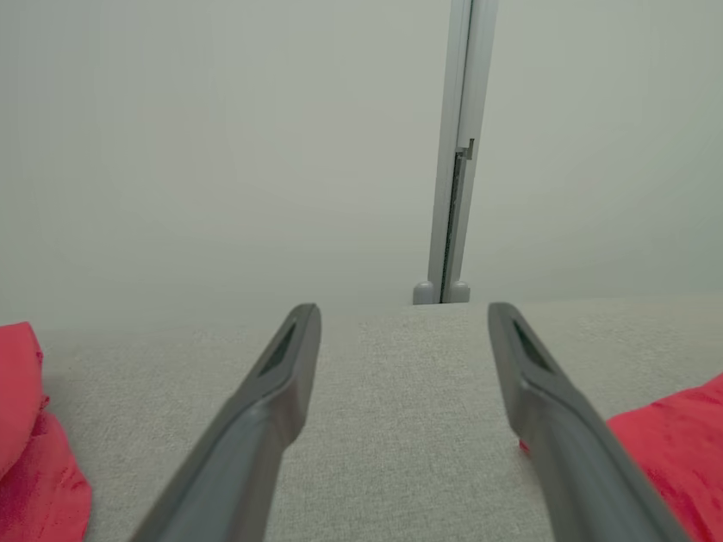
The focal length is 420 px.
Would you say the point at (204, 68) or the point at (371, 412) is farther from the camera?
the point at (204, 68)
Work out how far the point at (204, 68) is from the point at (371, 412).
53.8 cm
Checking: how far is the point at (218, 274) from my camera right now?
73.8 cm
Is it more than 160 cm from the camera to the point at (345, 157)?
no
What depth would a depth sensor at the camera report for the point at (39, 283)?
71.3 cm
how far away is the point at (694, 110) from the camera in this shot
69.4 cm
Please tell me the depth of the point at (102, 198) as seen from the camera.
66.6 cm
